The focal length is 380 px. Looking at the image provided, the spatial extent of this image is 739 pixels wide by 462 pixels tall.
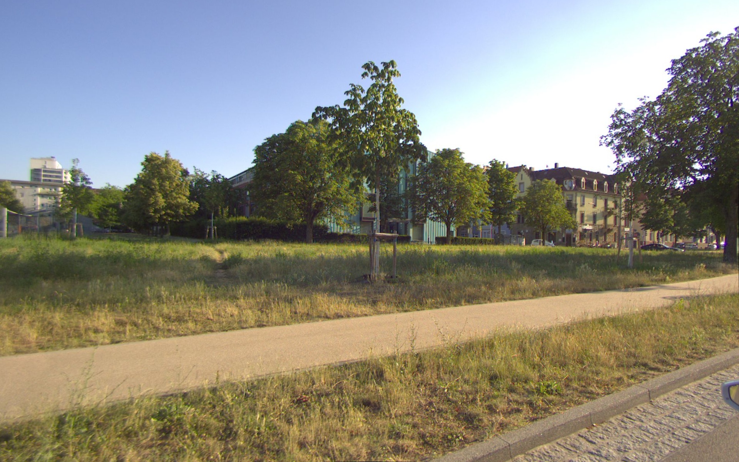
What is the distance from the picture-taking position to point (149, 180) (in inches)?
1517

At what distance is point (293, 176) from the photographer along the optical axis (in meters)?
28.7

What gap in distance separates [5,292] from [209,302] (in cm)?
393

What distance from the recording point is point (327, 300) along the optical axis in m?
7.05

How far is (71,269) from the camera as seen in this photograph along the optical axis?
27.5ft

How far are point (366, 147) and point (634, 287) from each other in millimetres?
8626

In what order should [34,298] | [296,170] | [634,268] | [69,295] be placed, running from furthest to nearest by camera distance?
[296,170] → [634,268] → [69,295] → [34,298]

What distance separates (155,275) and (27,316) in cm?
415

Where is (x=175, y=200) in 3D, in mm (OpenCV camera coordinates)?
(-20981, -3422, 40393)

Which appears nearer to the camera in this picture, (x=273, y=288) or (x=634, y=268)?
(x=273, y=288)

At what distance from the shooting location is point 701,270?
50.6 feet

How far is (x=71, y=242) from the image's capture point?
20547 mm

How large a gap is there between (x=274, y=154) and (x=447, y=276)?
24285mm

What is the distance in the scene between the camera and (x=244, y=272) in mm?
10784

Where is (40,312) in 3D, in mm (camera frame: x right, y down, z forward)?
(-4796, 1085, 5477)

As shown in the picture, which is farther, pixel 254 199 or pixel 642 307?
pixel 254 199

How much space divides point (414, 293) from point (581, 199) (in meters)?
84.0

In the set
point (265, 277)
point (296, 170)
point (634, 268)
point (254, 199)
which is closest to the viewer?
point (265, 277)

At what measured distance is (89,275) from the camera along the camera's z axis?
8534 mm

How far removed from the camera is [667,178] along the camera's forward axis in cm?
2105

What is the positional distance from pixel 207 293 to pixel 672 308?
9017mm

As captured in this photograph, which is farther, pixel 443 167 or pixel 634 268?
pixel 443 167

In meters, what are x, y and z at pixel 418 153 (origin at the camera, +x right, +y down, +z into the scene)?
(1.06, -1.74, 8.58)
